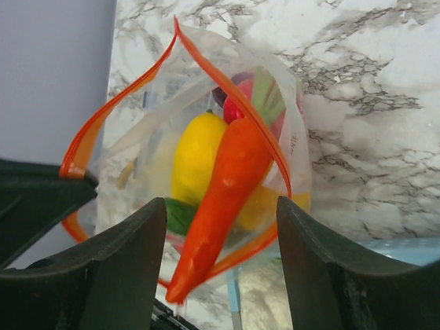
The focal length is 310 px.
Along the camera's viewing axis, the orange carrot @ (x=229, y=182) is twenty-two centimetres out.
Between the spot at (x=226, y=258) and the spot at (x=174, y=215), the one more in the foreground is the spot at (x=226, y=258).
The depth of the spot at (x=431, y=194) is twenty-nine centimetres.
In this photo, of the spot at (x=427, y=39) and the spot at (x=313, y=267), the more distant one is the spot at (x=427, y=39).
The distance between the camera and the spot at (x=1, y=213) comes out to sixteen centimetres.
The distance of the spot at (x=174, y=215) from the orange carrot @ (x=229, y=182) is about six centimetres.
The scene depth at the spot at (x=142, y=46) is fifty-six centimetres.
